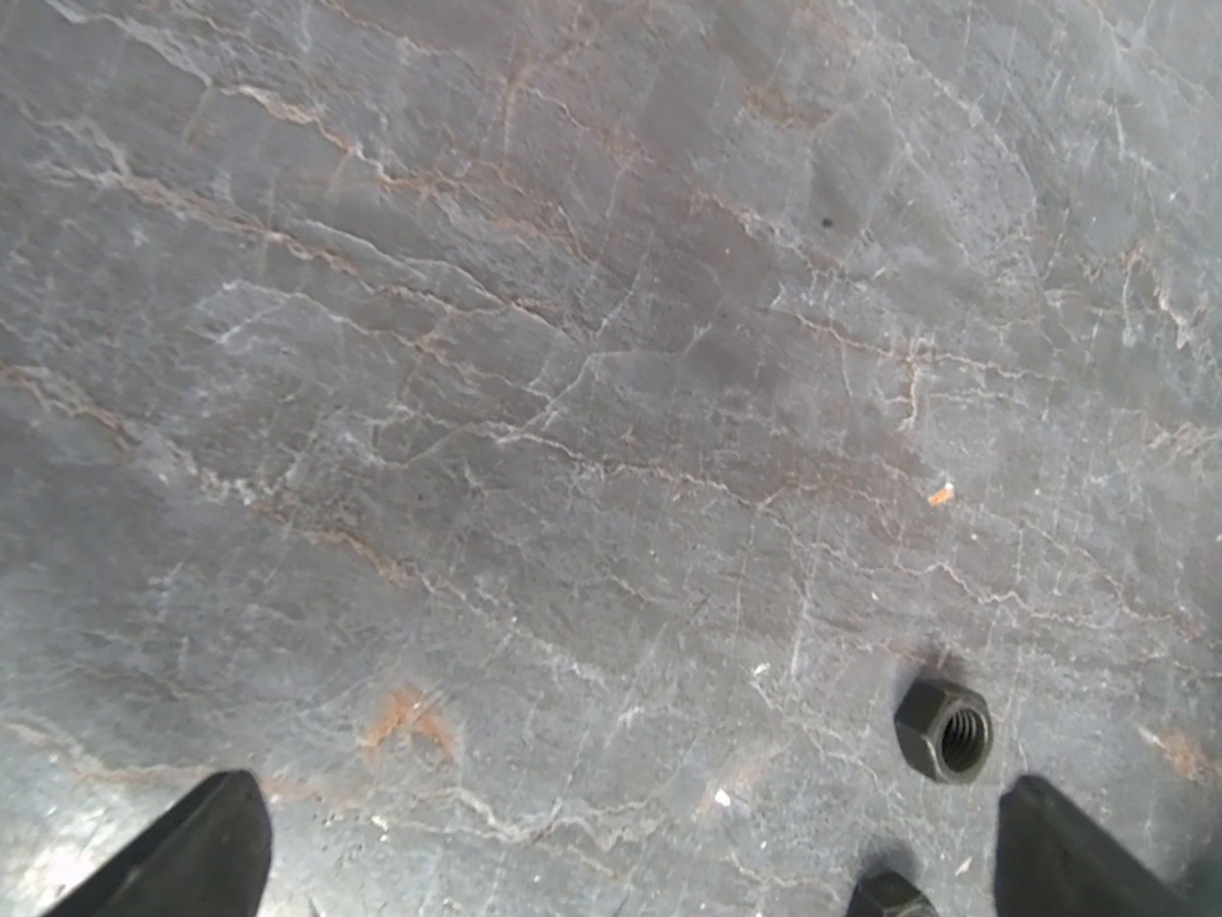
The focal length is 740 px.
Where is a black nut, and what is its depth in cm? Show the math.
Position in the image: (942, 717)
Edges: (898, 705), (988, 754)
Size in pixels = √((988 - 898)² + (754 - 705)²) = 102 px
Actual size ≈ 2.5 cm
Depth = focal length · actual size / size in pixels = 740 · 2.5 / 102 = 18.1 cm
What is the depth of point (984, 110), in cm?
20.0
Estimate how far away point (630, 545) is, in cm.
16.0
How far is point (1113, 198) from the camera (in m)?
0.220
